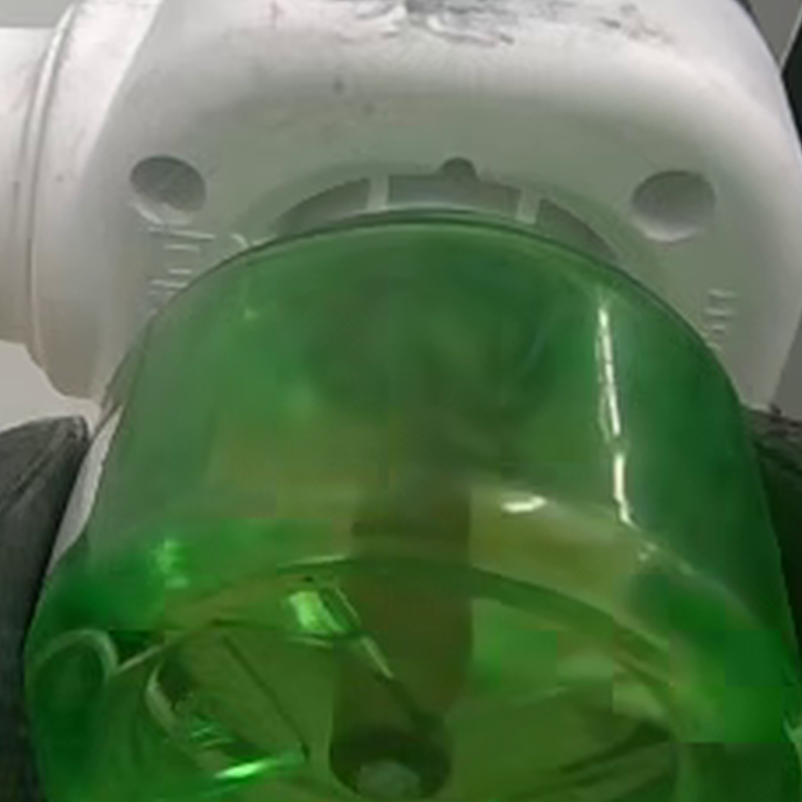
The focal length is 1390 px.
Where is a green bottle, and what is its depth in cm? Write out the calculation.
Location: (411, 656)
Edge pixels: (29, 670), (772, 546)
Apparent size = sqrt((772 - 29)^2 + (670 - 546)^2) = 753 px
True size: about 3.9 cm
Distance = focal length * true size / apparent size = 1390 * 3.9 / 753 = 7.2 cm
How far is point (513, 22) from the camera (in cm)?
8.4
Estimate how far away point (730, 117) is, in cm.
8.4
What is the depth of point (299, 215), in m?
0.089
